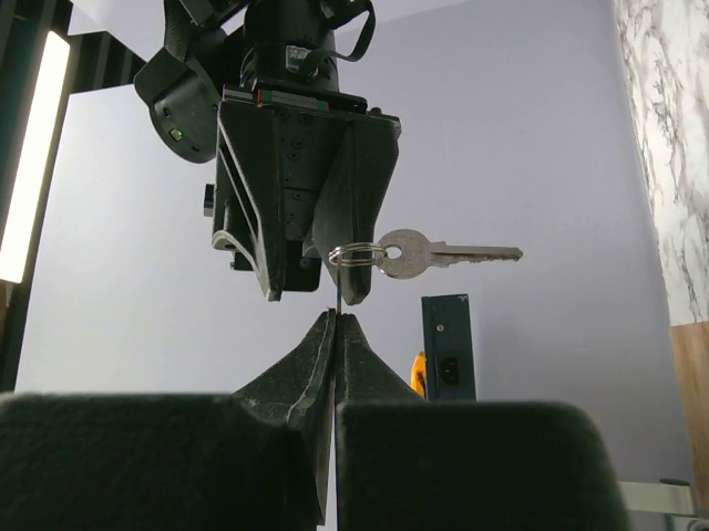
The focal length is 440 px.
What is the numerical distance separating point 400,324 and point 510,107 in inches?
16.79

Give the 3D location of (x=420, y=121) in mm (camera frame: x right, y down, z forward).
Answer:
(116, -276, 797)

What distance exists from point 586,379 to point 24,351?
108.4 cm

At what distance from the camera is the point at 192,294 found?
841mm

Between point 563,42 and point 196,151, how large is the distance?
2.431 ft

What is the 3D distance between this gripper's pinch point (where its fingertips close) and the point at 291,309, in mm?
646

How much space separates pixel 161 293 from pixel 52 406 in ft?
2.97

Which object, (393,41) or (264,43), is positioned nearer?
(264,43)

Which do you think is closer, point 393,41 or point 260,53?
point 260,53

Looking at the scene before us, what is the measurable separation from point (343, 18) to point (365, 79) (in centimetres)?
63.4

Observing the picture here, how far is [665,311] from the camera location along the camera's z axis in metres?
0.63

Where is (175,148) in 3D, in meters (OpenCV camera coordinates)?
(-0.121, -0.081, 0.288)

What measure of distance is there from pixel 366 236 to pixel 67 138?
3.773ft

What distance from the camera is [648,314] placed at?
63.5 cm

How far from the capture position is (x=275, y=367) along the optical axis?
0.315 ft

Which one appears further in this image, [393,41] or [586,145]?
[393,41]

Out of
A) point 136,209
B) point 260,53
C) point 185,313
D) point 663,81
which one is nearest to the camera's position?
point 260,53

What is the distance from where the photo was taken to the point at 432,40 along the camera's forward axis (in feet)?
2.72

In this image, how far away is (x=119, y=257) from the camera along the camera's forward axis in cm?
90.5

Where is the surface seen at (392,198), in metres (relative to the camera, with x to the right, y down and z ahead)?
(0.063, -0.129, 0.777)

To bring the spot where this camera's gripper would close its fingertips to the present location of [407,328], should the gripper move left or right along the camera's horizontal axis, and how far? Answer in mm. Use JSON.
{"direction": "right", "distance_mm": 89}

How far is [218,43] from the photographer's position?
0.879 ft

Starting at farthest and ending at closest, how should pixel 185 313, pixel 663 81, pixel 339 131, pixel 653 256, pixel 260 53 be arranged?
pixel 185 313
pixel 653 256
pixel 663 81
pixel 260 53
pixel 339 131

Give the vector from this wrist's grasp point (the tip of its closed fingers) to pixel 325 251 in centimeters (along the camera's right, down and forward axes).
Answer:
(-0.8, -2.7, 4.3)

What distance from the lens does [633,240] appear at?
0.66m

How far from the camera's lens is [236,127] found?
0.542ft

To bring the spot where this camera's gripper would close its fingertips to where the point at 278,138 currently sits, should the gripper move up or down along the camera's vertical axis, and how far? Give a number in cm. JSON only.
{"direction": "up", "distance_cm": 7.0}
